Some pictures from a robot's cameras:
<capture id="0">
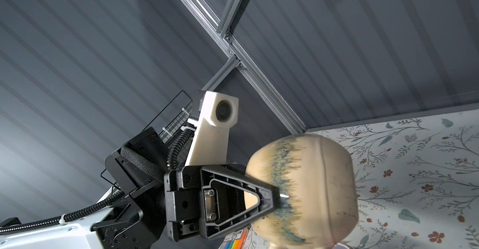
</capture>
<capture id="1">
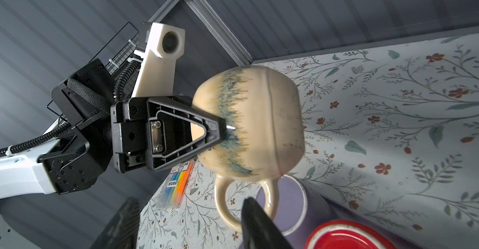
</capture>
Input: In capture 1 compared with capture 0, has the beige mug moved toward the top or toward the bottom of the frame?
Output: toward the top
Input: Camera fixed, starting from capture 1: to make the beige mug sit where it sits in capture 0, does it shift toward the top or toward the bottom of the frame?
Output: toward the bottom
